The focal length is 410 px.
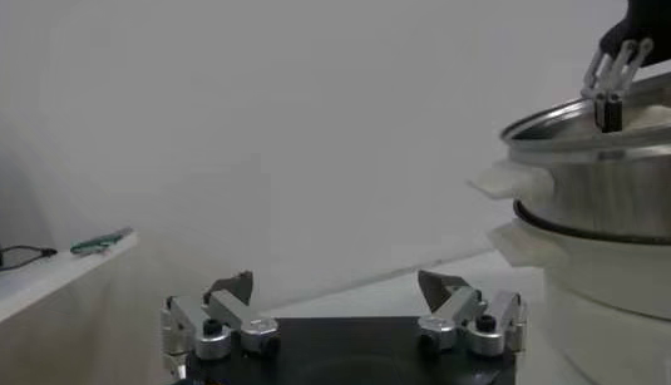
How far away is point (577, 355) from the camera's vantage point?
14.23 inches

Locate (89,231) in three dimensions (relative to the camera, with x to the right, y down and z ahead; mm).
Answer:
(-449, 71, 727)

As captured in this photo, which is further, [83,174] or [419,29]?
[83,174]

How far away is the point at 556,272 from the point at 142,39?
67.9cm

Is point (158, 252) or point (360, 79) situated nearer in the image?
point (360, 79)

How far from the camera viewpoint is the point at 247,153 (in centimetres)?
68.9

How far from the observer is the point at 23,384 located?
78.9 centimetres

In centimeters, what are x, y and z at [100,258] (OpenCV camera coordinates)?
(-30.0, 8.5, 51.1)

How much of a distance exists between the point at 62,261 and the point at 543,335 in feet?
1.903

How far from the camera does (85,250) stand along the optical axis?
505mm

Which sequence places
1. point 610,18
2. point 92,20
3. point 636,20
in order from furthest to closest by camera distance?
point 92,20 → point 610,18 → point 636,20

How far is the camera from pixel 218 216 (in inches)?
27.96

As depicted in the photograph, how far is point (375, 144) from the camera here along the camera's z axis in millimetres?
676

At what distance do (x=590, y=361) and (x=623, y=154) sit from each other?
0.184m

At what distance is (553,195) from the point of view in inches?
12.37

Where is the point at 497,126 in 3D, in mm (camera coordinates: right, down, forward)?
(255, -105, 661)

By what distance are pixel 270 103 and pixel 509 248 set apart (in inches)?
17.73

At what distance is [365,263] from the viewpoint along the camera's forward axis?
2.337ft

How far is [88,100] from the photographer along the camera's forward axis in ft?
2.257

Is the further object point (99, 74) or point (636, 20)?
point (99, 74)

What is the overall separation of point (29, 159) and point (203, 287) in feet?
1.285

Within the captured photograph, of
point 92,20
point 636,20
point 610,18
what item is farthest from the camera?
point 92,20

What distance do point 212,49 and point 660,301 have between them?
64.3 centimetres
